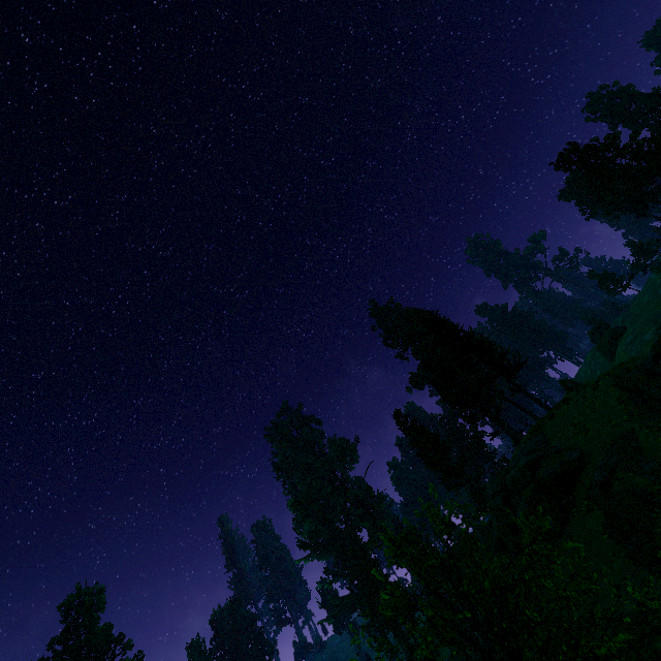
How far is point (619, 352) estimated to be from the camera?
56812 mm

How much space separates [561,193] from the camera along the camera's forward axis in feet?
241

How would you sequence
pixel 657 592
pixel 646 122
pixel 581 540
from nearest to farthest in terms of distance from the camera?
pixel 657 592 < pixel 581 540 < pixel 646 122

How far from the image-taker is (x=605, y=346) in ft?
202

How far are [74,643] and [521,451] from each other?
303 ft

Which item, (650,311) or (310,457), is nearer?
(650,311)

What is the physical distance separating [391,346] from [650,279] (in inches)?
2052

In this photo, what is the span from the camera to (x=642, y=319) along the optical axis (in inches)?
2174

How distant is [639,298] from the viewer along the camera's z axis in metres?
63.4

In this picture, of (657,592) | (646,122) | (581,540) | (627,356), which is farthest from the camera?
(646,122)

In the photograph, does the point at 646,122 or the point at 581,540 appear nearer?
the point at 581,540

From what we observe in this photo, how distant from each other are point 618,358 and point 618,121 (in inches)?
2117

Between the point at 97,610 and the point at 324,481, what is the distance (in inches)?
2148

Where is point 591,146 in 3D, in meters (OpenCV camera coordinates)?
(33.21, -23.48, 42.09)

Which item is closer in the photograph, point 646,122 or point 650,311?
point 650,311

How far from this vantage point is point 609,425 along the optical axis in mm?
20688

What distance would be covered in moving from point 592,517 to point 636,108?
89681mm

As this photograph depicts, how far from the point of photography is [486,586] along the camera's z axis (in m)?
8.80

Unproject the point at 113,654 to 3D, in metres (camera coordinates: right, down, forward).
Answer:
(-43.42, 64.66, 66.00)

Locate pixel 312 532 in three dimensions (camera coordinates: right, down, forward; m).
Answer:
(-4.13, 46.16, 75.56)

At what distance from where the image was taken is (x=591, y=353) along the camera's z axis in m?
71.4

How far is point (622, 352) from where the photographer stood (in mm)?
54938

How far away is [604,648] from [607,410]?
720 inches
